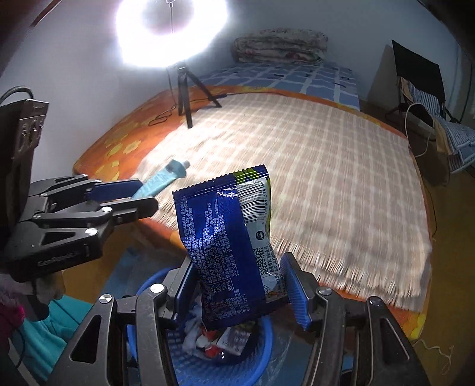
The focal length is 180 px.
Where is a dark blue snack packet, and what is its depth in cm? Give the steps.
Position in the image: (223, 215)
Edges: (191, 258), (269, 240)
Apparent size = sqrt((269 - 191)^2 + (258 - 240)^2) = 80 px
Real size ≈ 4.6 cm
Depth = focal length * real size / apparent size = 180 * 4.6 / 80 = 10.3 cm
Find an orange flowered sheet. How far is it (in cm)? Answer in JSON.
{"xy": [116, 154], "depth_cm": 47.8}
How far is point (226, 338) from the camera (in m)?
0.320
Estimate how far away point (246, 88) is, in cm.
62.9
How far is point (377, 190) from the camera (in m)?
0.280
